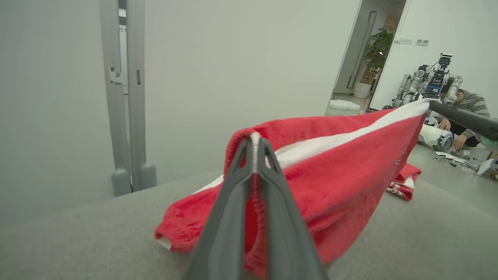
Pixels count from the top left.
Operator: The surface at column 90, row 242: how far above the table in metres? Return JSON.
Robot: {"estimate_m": 0.000}
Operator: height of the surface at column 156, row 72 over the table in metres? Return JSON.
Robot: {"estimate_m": 0.153}
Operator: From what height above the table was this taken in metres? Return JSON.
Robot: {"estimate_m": 0.188}
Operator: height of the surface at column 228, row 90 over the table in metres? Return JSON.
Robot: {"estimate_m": 0.119}
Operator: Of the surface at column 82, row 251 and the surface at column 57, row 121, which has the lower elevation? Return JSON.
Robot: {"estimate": "surface at column 82, row 251"}
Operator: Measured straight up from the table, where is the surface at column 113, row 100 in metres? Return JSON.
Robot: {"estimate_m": 0.081}
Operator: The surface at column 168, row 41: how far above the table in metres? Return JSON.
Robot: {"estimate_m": 0.231}
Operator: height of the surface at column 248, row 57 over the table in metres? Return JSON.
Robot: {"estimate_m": 0.233}
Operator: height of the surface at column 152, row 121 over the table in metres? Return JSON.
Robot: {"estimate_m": 0.022}
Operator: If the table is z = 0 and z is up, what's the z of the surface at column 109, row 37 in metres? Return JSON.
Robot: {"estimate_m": 0.218}
